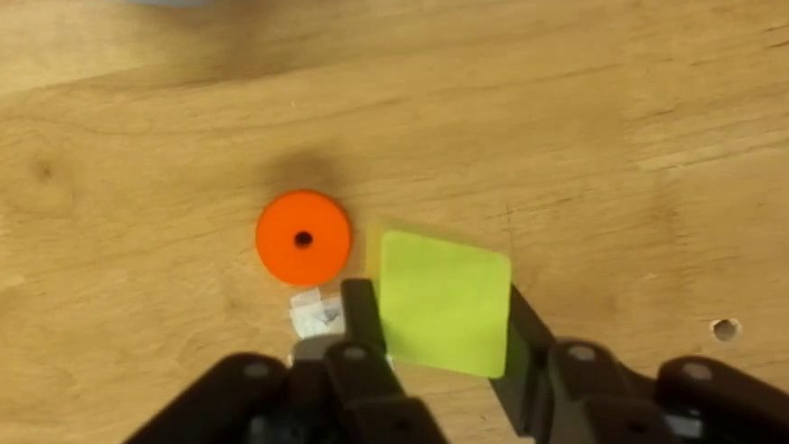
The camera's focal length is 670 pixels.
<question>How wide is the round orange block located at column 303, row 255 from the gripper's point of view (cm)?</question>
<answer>About 3.8cm</answer>
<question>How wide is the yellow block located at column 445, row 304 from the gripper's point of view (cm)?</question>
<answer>About 3.0cm</answer>
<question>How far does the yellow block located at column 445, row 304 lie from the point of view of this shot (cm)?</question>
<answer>About 14.7cm</answer>
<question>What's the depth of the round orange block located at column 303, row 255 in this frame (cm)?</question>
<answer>About 26.2cm</answer>
